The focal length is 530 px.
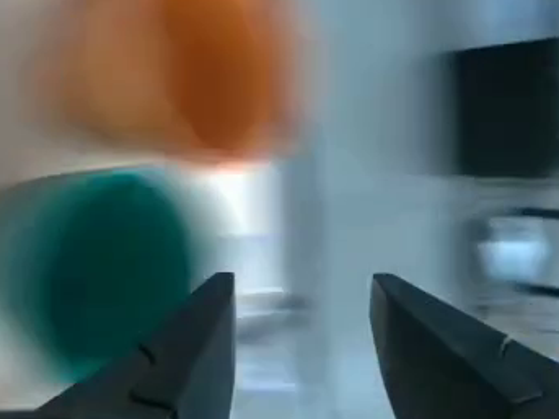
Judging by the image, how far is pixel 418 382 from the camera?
0.086m

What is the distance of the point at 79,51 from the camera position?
24.0cm

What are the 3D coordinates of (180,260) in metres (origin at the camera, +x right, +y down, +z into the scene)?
(-0.043, 0.022, 0.231)

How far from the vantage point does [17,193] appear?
9.31 inches

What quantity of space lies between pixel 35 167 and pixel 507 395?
0.752 feet

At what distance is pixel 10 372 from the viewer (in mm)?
244

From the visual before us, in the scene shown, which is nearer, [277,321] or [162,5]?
[162,5]

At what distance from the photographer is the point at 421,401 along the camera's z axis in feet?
0.278

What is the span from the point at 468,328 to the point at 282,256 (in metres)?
0.281

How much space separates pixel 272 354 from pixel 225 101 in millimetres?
209

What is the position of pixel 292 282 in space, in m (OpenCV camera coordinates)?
(0.009, 0.052, 0.382)

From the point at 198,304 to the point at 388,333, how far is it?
0.115 ft

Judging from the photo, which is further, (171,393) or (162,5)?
(162,5)

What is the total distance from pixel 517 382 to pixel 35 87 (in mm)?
234

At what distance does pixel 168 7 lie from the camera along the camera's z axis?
192mm

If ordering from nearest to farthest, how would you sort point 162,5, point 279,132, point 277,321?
1. point 162,5
2. point 279,132
3. point 277,321

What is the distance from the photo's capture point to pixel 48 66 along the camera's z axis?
240 mm

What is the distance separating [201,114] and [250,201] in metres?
0.121

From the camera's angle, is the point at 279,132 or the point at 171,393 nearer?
the point at 171,393

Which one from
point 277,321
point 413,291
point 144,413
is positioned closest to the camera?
point 144,413

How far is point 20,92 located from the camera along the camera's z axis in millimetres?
233

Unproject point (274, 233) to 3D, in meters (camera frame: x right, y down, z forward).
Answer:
(-0.003, 0.016, 0.351)

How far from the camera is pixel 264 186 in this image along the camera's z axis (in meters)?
0.341
